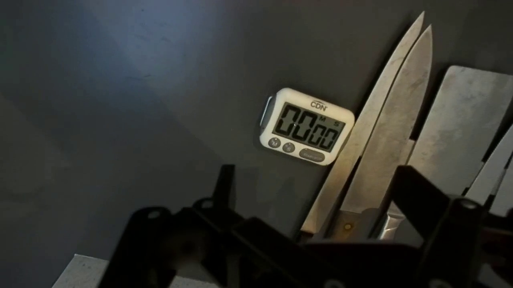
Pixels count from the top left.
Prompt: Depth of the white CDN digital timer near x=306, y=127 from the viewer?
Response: about 28.0 cm

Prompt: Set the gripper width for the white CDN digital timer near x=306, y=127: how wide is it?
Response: about 8.5 cm

